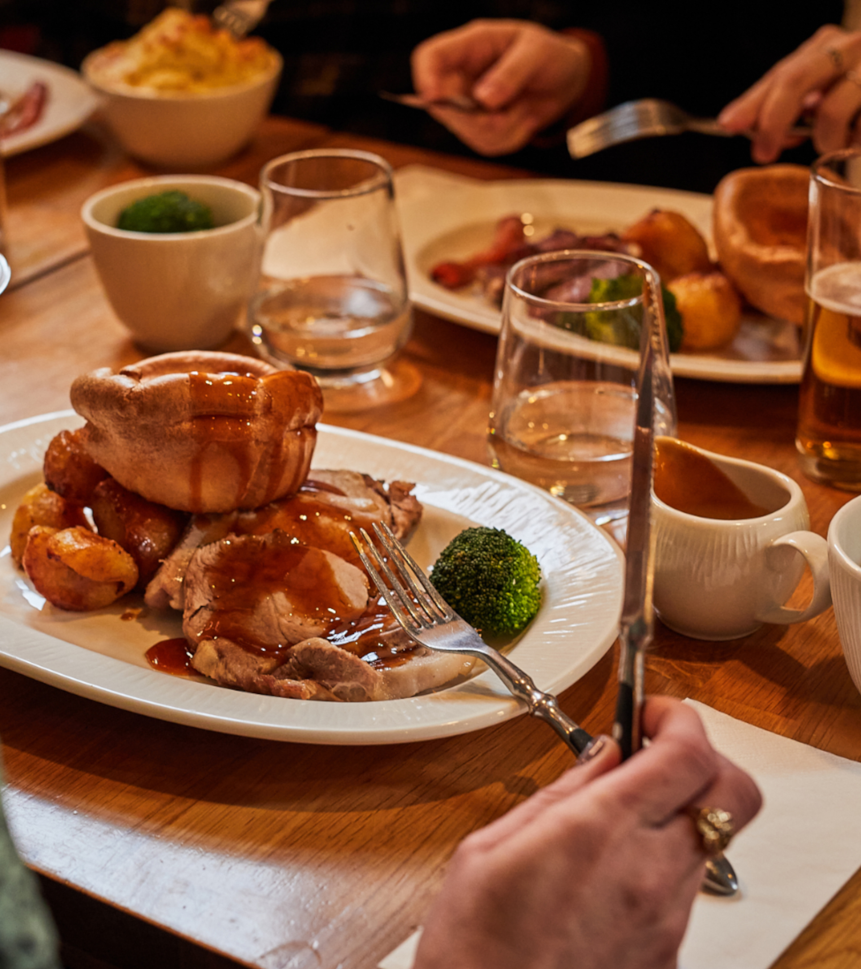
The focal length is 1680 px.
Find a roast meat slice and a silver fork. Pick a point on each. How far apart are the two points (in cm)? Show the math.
Roast meat slice: pixel (293, 621), depth: about 57.1 cm
Silver fork: pixel (466, 640), depth: about 55.7 cm
Offset in the image plane: about 5.9 cm
Depth offset = 57.1 - 55.7 = 1.4 cm
Total distance = sqrt(offset in the image plane^2 + depth offset^2) = sqrt(5.9^2 + 1.4^2) = 6.1 cm
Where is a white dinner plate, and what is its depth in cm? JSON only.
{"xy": [581, 211], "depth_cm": 97.7}
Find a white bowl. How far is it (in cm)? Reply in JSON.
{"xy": [184, 118], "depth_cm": 101.3}
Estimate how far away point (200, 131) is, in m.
1.026
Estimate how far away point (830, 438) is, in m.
0.703
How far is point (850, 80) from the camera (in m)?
0.904
